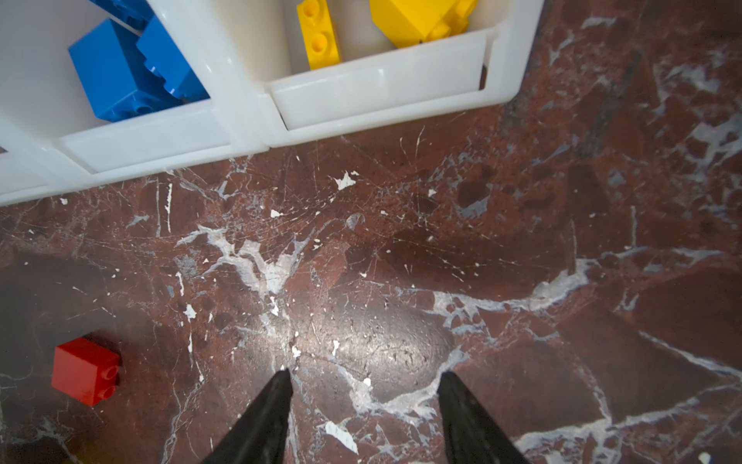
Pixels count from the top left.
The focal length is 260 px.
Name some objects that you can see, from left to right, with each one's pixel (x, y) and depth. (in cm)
red toy block: [87, 372], 18.9 cm
blue toy block: [116, 81], 14.0 cm
blue toy block: [164, 59], 13.5 cm
white plastic bin: [257, 46], 11.4 cm
yellow toy block: [317, 27], 13.1 cm

